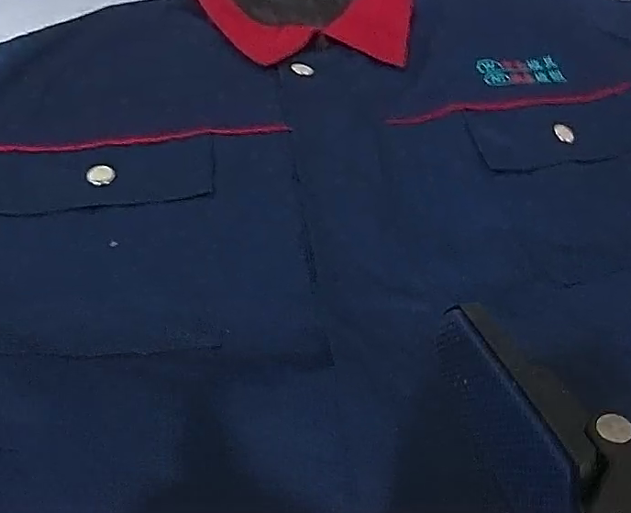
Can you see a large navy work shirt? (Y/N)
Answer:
Y
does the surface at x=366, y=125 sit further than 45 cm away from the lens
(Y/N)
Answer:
N
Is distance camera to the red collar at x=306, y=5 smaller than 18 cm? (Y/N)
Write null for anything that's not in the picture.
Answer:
N
